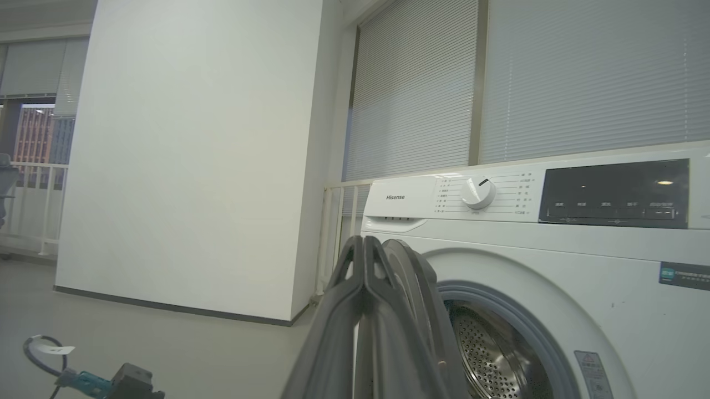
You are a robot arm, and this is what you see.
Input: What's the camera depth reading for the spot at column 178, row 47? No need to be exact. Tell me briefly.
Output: It's about 161 cm away.
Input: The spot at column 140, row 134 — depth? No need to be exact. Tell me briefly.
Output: I'd estimate 160 cm.
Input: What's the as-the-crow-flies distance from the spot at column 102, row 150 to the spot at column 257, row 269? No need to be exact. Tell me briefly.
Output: About 122 cm, straight-line.
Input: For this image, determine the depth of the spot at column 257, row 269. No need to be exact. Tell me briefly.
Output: About 152 cm.
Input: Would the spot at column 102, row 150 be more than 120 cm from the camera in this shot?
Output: yes
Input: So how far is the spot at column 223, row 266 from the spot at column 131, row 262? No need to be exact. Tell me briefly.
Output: Just about 57 cm.
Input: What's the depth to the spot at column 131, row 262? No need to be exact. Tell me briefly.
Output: The depth is 156 cm.
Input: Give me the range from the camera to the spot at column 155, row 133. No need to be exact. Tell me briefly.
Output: Looks like 159 cm.
